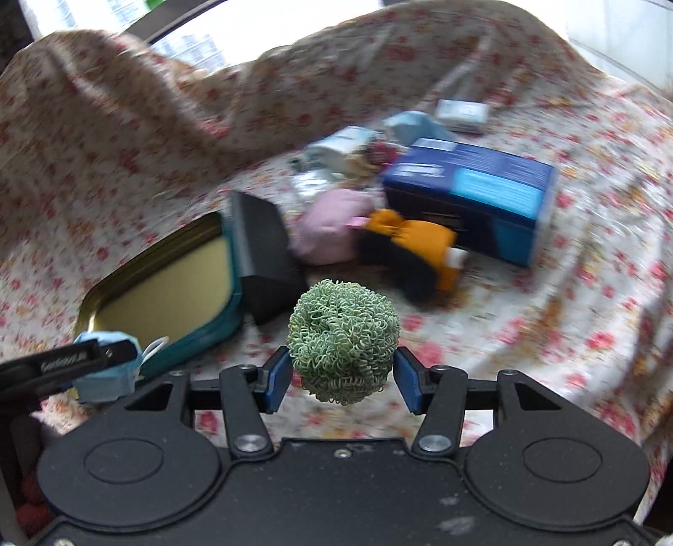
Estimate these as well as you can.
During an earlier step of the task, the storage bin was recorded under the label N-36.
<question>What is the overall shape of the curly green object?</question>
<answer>Roughly spherical</answer>
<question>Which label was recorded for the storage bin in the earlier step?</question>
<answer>N-36</answer>
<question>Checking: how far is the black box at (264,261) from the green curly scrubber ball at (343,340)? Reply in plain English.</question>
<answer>distance from the black box at (264,261) to the green curly scrubber ball at (343,340) is roughly 0.189m</answer>
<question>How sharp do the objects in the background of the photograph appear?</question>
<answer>Somewhat blurred</answer>
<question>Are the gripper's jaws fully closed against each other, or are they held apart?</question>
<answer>Held apart, partly open</answer>
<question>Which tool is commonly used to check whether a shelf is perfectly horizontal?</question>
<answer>A spirit level</answer>
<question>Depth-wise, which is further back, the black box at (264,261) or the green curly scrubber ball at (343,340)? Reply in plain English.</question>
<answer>Between the black box at (264,261) and the green curly scrubber ball at (343,340), the object deeper in the scene is the black box.</answer>
